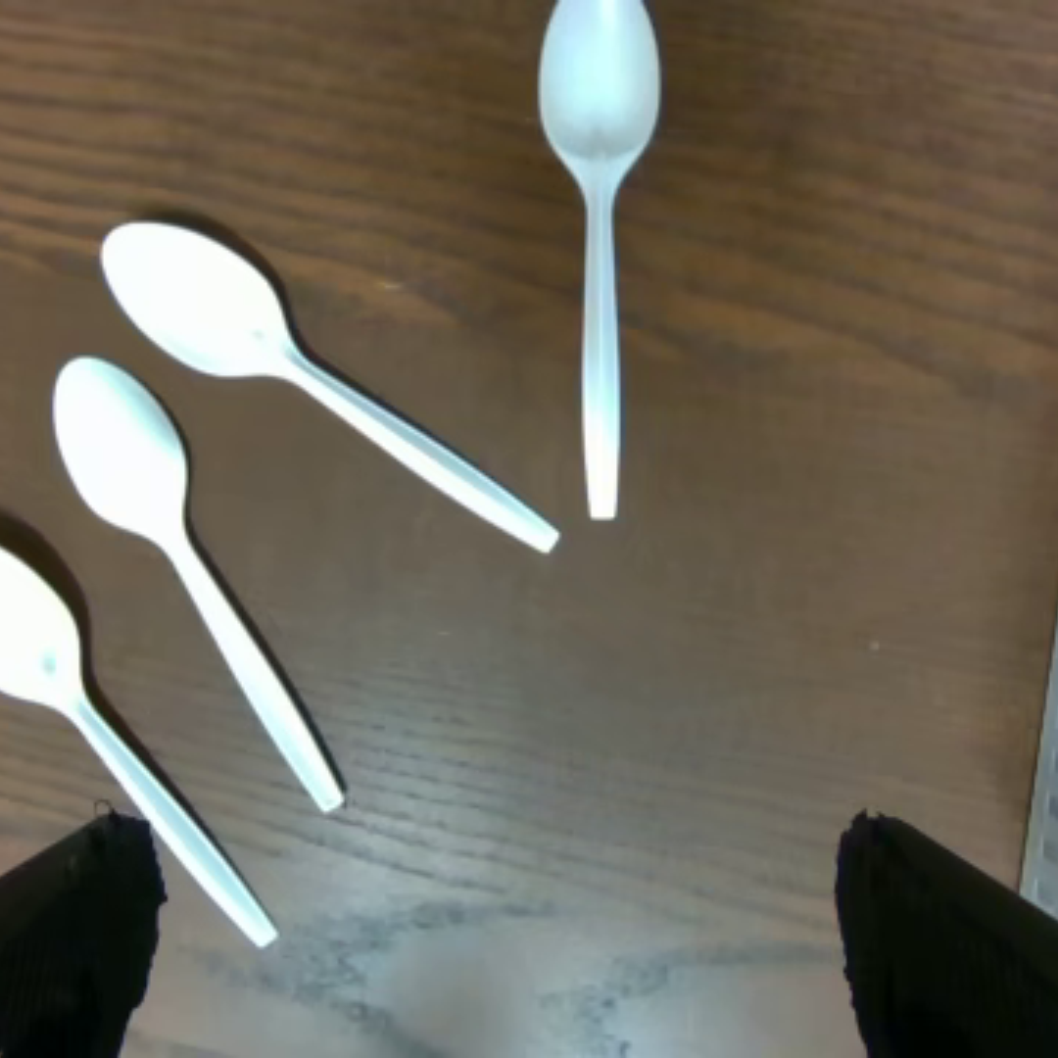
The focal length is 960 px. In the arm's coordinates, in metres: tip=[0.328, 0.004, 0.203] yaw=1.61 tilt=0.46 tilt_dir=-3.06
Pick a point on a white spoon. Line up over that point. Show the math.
White spoon: pixel (601, 69)
Spot straight below the gripper: (496, 638)
Gap right in the picture ≈ 0.030 m
Gap up in the picture ≈ 0.176 m
Picture right, in the arm's axes = (cos(yaw), sin(yaw)) = (cos(1.61), sin(1.61)) = (-0.039, 0.999)
Picture up, in the arm's axes = (-sin(yaw), cos(yaw)) = (-0.999, -0.039)
Move = gap right · picture right + gap up · picture up = 0.030 · (-0.039, 0.999) + 0.176 · (-0.999, -0.039) = (-0.177, 0.023) m
Goal = tip + move = (0.328, 0.004) + (-0.177, 0.023) = (0.151, 0.027) m
Distance to move = √((-0.177)² + 0.023²) = 0.178 m
Already lined up (within 0.02 m)? 0.178 ≥ 0.02, so no
